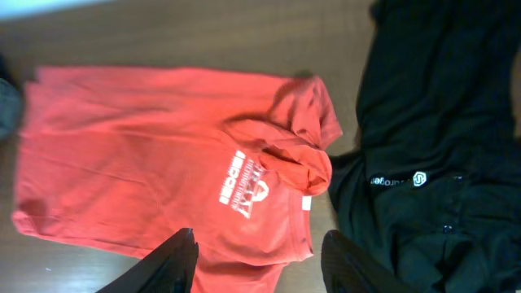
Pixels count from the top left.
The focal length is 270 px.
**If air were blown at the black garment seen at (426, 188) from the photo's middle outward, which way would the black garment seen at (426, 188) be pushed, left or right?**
right

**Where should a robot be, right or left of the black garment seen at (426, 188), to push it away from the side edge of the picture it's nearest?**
right

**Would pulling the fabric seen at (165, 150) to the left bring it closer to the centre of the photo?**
no

